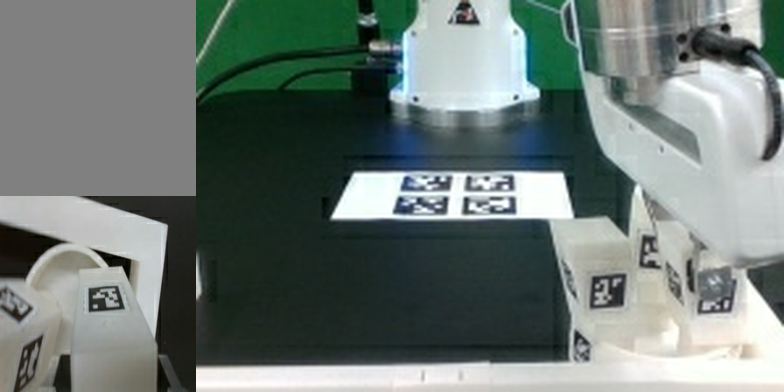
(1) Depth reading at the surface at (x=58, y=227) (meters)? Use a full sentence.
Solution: The range from the camera to the surface at (x=58, y=227) is 0.112 m.
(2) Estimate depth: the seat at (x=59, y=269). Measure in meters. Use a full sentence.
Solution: The seat at (x=59, y=269) appears at a camera distance of 0.136 m.
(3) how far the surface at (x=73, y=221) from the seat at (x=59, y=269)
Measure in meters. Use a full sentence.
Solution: A string stretched from the surface at (x=73, y=221) to the seat at (x=59, y=269) would measure 0.036 m.
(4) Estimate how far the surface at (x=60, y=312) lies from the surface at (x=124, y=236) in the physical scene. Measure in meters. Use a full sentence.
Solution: The surface at (x=124, y=236) and the surface at (x=60, y=312) are 0.067 m apart.
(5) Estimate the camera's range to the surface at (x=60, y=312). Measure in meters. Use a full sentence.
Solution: The range from the camera to the surface at (x=60, y=312) is 0.125 m.
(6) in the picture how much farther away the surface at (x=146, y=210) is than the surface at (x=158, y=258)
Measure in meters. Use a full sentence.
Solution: Along the optical axis, the surface at (x=146, y=210) is offset behind the surface at (x=158, y=258) by 0.025 m.
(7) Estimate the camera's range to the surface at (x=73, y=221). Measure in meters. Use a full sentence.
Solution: The photo places the surface at (x=73, y=221) at a depth of 0.112 m.
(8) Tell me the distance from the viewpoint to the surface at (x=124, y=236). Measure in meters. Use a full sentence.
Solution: Relative to the camera, the surface at (x=124, y=236) sits at a depth of 0.114 m.
